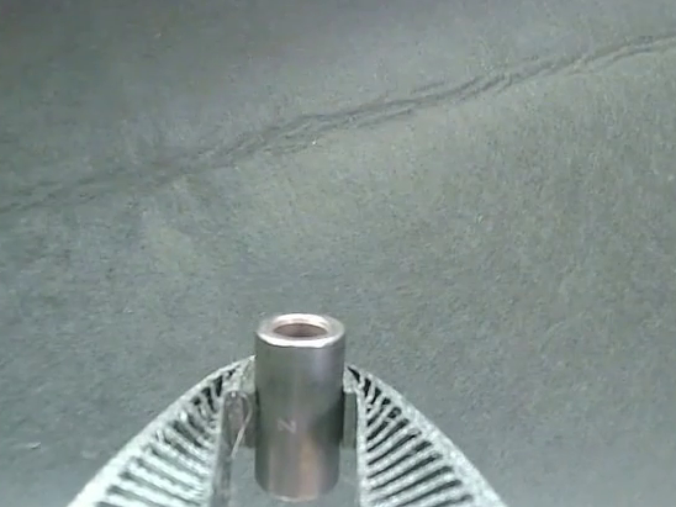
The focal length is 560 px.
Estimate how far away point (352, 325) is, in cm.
26.1
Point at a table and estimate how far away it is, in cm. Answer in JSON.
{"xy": [478, 183], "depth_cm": 30.3}
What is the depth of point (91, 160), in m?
0.272
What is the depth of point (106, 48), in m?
0.300
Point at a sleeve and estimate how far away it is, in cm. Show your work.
Position in the image: (300, 417)
Opposite edges: (290, 500), (302, 313)
Apparent span = √((302 − 290)² + (500 − 313)²) = 187 px
True span ≈ 4.1 cm
Distance from the camera = focal length × true span / apparent span = 560 × 4.1 / 187 = 12.3 cm
